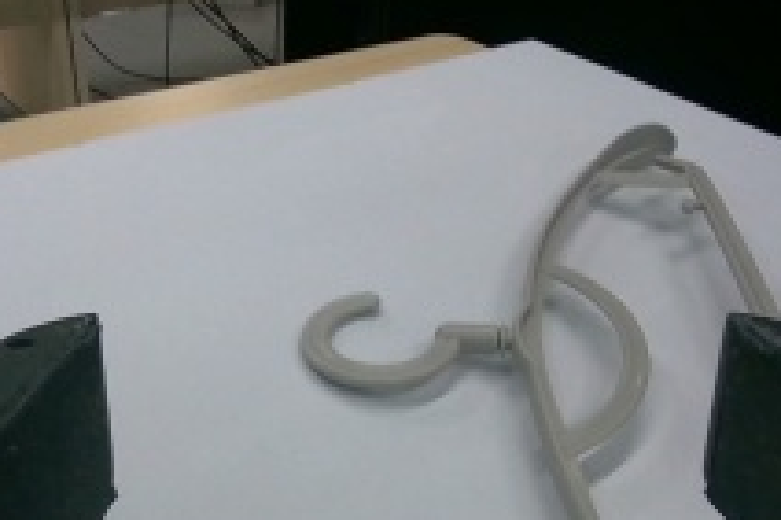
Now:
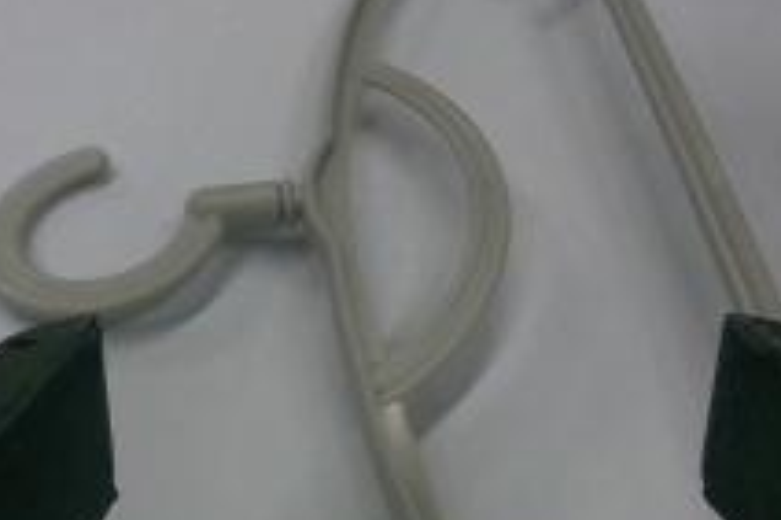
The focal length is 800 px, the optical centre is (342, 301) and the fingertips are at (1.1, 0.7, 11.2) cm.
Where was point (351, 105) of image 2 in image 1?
[542, 288]
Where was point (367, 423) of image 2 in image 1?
[556, 467]
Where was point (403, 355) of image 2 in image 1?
[579, 434]
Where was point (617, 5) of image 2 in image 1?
[728, 247]
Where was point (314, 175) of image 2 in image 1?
[520, 324]
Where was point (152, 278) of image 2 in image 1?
[413, 369]
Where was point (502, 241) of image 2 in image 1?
[643, 379]
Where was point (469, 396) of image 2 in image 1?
[622, 468]
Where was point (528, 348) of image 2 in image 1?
[662, 448]
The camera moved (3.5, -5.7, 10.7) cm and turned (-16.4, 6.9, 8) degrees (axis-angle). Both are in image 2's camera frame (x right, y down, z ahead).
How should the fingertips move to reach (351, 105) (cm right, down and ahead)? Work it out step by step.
Match in image 1: (542, 288)
Lens distortion: small
Corrected for the turn = (542, 288) rotated by (16.4, -6.9, -8) degrees = (429, 32)
Shift in x = 429 - 351 = 78 px
Pixels from centre = 429 - 342 = 87 px
Depth = (focal length * move right - pixels from centre * move ahead) / shift = (800 * 3.5 - 87 * 10.7) / 78 = (2800 - 930.9) / 78 = 1869.1 / 78 = 24.0 cm
Right of the camera = (x - centre x) * depth / focal length = (351 - 342) * 24.0 / 800 = 0.3 cm
Down from the camera = (y - centre y) * depth / focal length = (105 - 301) * 24.0 / 800 = -5.9 cm
From the fingertips = (right, down, depth) - fingertips = (0.3, -5.9, 24.0) - (1.1, 0.7, 11.2) = (-0.8, -6.6, 12.8) cm
If I closed now, would that point be between the fingertips? no
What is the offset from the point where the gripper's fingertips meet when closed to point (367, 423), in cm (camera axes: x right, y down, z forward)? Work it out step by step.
Match in image 1: (556, 467)
Lens distortion: small
Corrected for the turn = (556, 467) rotated by (16.4, -6.9, -8) degrees = (458, 211)
Shift in y = 211 - 423 = -212 px
Pixels from centre = 211 - 301 = -90 px
Depth = (focal length * move down - pixels from centre * move ahead) / shift = (800 * (-5.7) - (-90) * 10.7) / (-212) = (-4560 - (-963)) / (-212) = -3597 / (-212) = 17.0 cm
Right of the camera = (x - centre x) * depth / focal length = (367 - 342) * 17.0 / 800 = 0.5 cm
Down from the camera = (y - centre y) * depth / focal length = (423 - 301) * 17.0 / 800 = 2.6 cm
From the fingertips = (right, down, depth) - fingertips = (0.5, 2.6, 17.0) - (1.1, 0.7, 11.2) = (-0.6, 1.9, 5.8) cm
If I closed now, would that point be between the fingertips? no
